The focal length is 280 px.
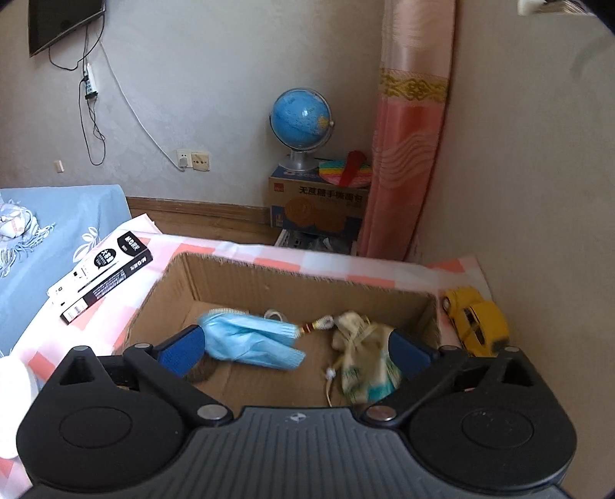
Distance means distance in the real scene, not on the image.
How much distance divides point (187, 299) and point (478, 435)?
26.9 centimetres

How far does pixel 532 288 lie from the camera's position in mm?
219

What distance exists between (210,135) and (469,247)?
3.537 feet

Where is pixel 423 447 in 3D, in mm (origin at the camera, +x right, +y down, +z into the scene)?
(24, 36, 43)

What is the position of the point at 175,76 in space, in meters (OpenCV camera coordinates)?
(-0.504, -0.771, 0.922)

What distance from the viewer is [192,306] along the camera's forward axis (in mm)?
277

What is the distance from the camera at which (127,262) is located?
0.316m

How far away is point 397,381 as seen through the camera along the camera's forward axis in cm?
18.6

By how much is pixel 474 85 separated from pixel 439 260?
36.0 centimetres

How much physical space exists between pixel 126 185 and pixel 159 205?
0.820 feet

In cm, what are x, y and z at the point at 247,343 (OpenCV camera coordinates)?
(-3.9, 6.3, 21.6)

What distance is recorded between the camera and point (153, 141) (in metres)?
1.147

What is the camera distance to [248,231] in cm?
128.6

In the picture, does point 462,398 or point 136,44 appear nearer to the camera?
point 462,398

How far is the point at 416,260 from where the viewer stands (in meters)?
0.703

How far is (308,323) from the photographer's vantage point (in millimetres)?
261

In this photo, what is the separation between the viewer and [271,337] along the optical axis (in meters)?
0.224

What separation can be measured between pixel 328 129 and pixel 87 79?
48.93 inches

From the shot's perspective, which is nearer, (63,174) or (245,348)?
(245,348)

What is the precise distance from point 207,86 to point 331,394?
45.53 inches

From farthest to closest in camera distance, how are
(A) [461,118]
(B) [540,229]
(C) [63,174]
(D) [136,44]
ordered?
1. (C) [63,174]
2. (D) [136,44]
3. (A) [461,118]
4. (B) [540,229]

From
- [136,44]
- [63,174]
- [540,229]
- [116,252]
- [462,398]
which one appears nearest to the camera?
[462,398]

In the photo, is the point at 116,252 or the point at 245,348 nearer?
the point at 245,348
